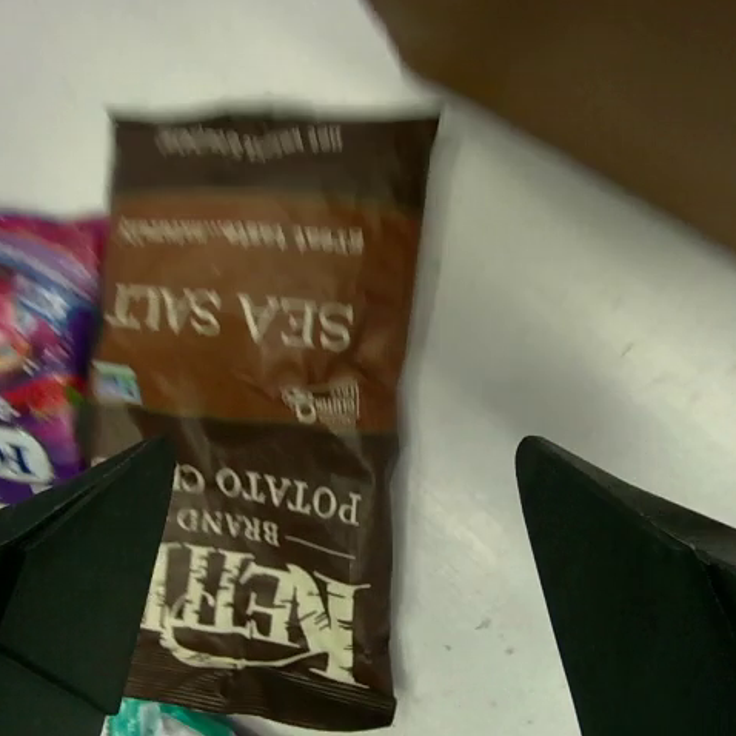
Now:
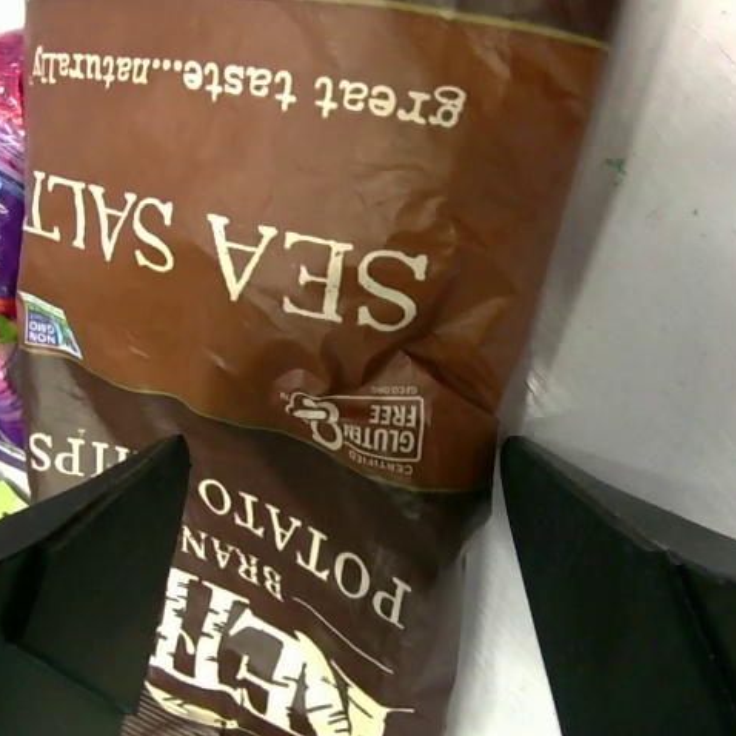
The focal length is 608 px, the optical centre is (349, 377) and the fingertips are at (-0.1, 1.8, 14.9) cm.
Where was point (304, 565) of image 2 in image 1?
[293, 509]
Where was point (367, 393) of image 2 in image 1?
[327, 383]
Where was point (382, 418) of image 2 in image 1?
[336, 395]
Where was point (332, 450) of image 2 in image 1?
[309, 422]
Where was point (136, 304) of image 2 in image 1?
[190, 355]
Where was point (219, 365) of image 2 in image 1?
[245, 381]
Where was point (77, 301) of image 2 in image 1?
[146, 361]
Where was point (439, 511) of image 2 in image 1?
[372, 444]
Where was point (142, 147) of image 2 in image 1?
[197, 266]
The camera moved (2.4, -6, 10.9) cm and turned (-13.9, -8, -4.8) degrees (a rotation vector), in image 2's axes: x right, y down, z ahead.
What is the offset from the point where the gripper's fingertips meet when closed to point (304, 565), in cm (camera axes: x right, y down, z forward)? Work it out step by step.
In image 1: (293, 509)
Lens distortion: small
With the camera's turn undone = (293, 509) rotated by (13.9, 8, 4.8) degrees = (374, 358)
Disparity in y = 358 - 565 = -207 px
Pixels from centre = 358 - 377 = -19 px
Depth = (focal length * move down - pixels from centre * move ahead) / disparity = (608 * (-6) - (-19) * 10.9) / (-207) = (-3648 - (-207.1)) / (-207) = -3440.9 / (-207) = 16.6 cm
Right of the camera = (x - centre x) * depth / focal length = (304 - 349) * 16.6 / 608 = -1.2 cm
Down from the camera = (y - centre y) * depth / focal length = (565 - 377) * 16.6 / 608 = 5.1 cm
Offset = (right, down, depth) - fingertips = (-1.2, 5.1, 16.6) - (-0.1, 1.8, 14.9) = (-1.1, 3.3, 1.7) cm
Would closing now pinch that exact spot? no
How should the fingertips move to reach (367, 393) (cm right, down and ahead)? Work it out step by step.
In image 1: (327, 383)
Lens distortion: small
With the camera's turn undone = (327, 383) rotated by (13.9, 8, 4.8) degrees = (419, 234)
Disparity in y = 234 - 393 = -159 px
Pixels from centre = 234 - 377 = -143 px
Depth = (focal length * move down - pixels from centre * move ahead) / disparity = (608 * (-6) - (-143) * 10.9) / (-159) = (-3648 - (-1558.7)) / (-159) = -2089.3 / (-159) = 13.1 cm
Right of the camera = (x - centre x) * depth / focal length = (367 - 349) * 13.1 / 608 = 0.4 cm
Down from the camera = (y - centre y) * depth / focal length = (393 - 377) * 13.1 / 608 = 0.3 cm
Offset = (right, down, depth) - fingertips = (0.4, 0.3, 13.1) - (-0.1, 1.8, 14.9) = (0.5, -1.5, -1.8) cm
Would closing now pinch that exact spot? no
